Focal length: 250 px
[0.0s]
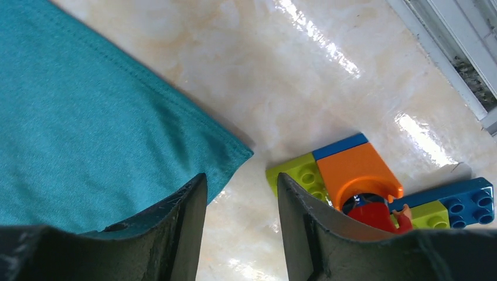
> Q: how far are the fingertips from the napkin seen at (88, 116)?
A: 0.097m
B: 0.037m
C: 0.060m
A
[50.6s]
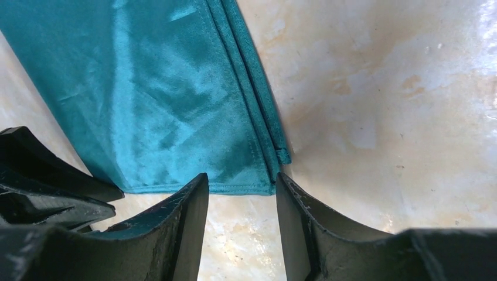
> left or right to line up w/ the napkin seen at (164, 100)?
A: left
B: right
A
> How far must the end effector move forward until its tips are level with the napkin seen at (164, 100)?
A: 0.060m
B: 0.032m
A
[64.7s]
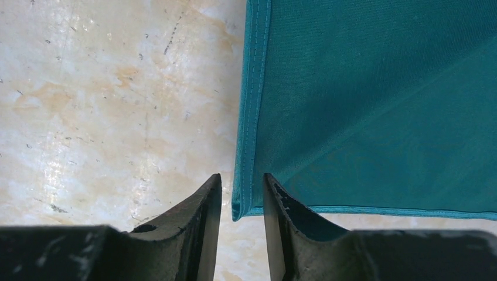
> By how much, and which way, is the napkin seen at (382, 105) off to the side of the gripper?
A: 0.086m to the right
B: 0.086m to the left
A
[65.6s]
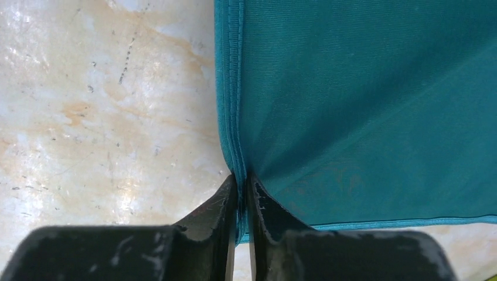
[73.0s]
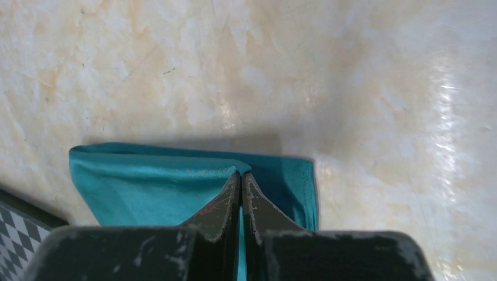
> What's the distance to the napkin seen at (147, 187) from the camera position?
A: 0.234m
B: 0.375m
A
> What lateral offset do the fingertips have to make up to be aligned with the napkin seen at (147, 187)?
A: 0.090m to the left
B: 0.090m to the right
A
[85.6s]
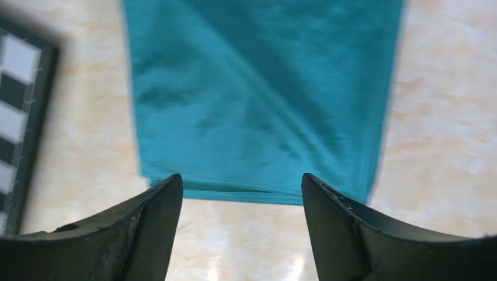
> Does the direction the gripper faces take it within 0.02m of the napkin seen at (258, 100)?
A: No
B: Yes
A
